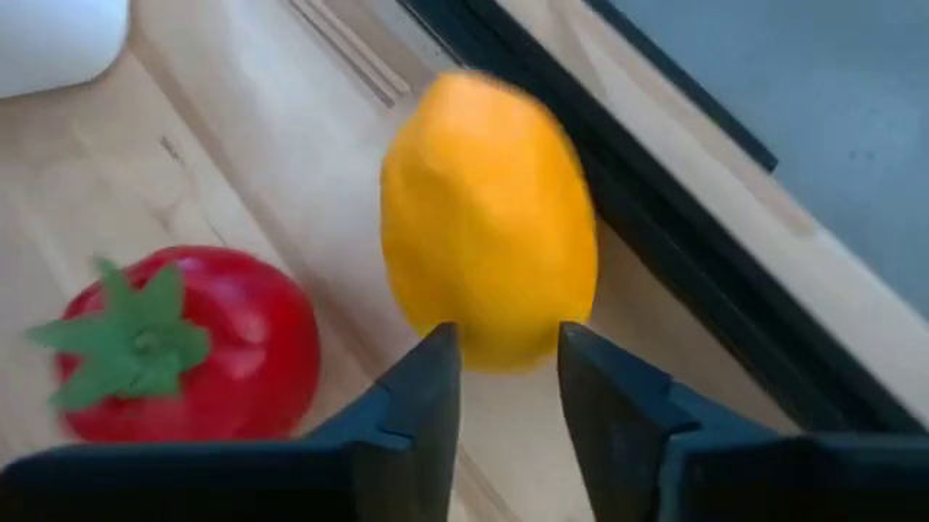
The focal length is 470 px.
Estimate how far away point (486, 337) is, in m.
0.112
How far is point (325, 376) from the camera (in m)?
0.169
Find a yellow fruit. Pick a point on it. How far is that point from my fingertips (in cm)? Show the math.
Where the fingertips would meet: pixel (518, 341), depth ≈ 10.9 cm
Yellow fruit: pixel (488, 237), depth ≈ 10.4 cm
Ahead = object depth - fingertip depth = 10.4 - 10.9 = -0.5 cm
Right of the fingertips ≈ -0.7 cm
Down from the fingertips ≈ -2.4 cm
Distance = sqrt(ahead^2 + right^2 + down^2) = sqrt((-0.5)^2 + (-0.7)^2 + (-2.4)^2) = 2.5 cm
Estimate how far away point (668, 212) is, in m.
0.131
